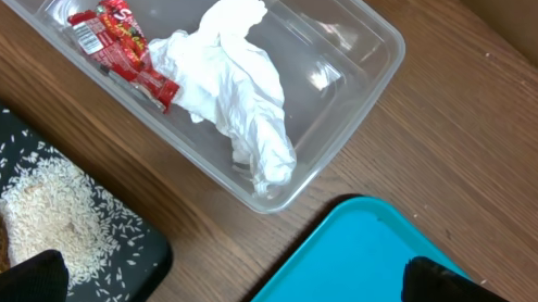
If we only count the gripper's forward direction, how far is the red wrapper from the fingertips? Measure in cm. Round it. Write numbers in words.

twenty-nine centimetres

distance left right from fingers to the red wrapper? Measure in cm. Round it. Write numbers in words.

left by thirteen centimetres

